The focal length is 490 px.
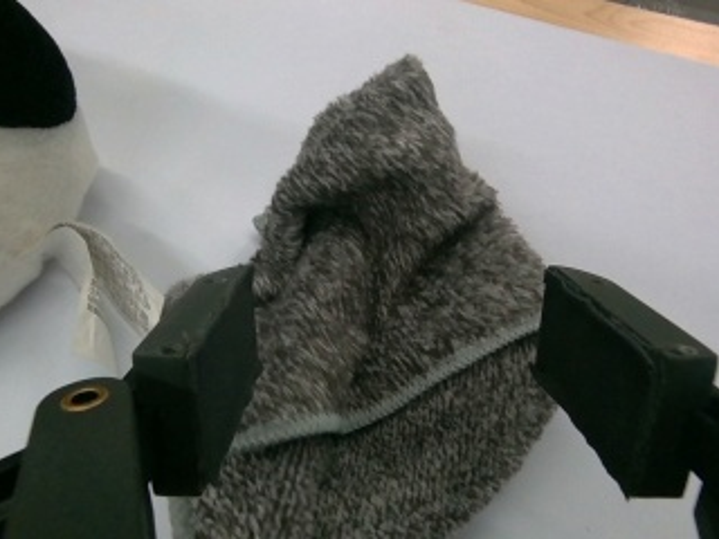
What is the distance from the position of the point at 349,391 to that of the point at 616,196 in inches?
6.13

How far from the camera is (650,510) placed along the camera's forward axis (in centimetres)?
15.9

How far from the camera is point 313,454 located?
0.14m

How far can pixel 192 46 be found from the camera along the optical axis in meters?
0.31

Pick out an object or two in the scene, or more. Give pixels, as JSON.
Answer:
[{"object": "sock", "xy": [389, 259]}]

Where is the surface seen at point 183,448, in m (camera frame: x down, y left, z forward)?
(0.026, 0.026, 0.071)

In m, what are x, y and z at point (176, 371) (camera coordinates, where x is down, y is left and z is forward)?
(0.014, 0.025, 0.068)

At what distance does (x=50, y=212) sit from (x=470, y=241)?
0.17 meters

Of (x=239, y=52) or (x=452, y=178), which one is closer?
(x=452, y=178)

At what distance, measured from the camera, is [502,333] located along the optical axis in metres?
0.15

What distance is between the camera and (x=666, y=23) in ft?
1.04

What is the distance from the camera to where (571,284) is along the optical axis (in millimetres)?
90

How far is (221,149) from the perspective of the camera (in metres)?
0.26

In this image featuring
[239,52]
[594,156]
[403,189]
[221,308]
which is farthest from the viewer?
[239,52]

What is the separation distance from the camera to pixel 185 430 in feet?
0.23

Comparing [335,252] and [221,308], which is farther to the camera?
[335,252]

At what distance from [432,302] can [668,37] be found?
10.68 inches

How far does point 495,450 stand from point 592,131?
0.571ft
